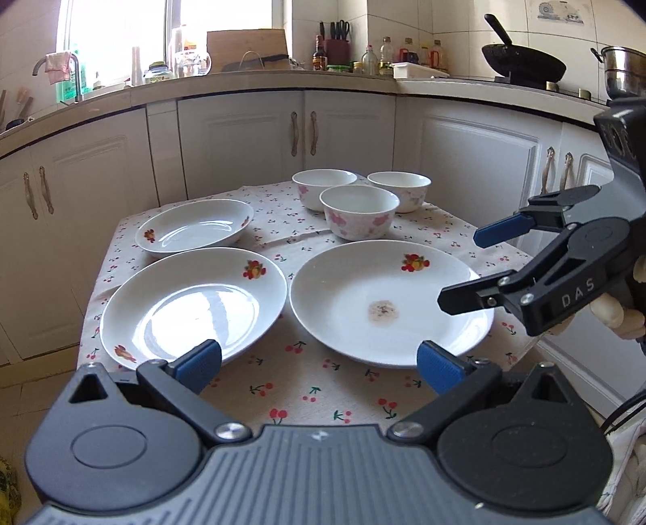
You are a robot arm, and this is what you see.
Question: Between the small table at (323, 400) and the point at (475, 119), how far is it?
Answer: ~33.8 inches

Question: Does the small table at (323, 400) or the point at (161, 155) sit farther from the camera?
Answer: The point at (161, 155)

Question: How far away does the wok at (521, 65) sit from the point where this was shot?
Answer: ~23.2 inches

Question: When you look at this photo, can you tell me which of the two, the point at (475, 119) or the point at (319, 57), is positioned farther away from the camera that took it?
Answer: The point at (319, 57)

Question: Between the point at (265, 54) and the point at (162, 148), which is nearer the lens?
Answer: The point at (162, 148)

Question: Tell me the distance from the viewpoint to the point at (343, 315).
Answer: ~10.4 inches

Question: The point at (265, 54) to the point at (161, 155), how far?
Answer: ~27.2 inches

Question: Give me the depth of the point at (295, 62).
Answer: ~42.8 inches

